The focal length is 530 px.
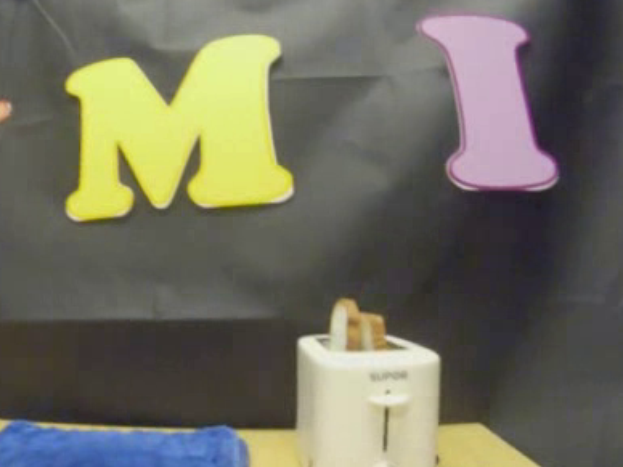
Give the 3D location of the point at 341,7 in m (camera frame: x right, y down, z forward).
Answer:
(0.067, -0.433, 0.779)

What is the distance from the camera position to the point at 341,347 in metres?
0.566

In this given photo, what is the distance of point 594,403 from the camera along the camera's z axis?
617 mm

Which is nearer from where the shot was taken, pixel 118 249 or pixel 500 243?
pixel 500 243

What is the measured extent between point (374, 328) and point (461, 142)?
33.1cm

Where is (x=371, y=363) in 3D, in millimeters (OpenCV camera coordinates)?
(58, 132, 453)

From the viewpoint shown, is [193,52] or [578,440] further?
[193,52]

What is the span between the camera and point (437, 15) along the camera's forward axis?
714 mm

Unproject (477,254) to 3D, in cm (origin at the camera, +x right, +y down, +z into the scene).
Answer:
(23.0, 2.3, 68.4)

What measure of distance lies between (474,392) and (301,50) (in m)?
0.637

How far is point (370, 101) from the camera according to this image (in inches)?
28.81

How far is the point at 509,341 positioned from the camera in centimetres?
67.5

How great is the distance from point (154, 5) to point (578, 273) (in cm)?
84.9

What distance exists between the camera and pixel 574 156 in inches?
26.21

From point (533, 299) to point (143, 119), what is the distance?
2.164ft

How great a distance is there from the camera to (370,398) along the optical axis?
44.4cm

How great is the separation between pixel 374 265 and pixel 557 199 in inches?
11.39

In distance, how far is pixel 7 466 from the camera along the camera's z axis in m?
0.447

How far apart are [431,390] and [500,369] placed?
0.278 m

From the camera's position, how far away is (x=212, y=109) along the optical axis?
77.0cm
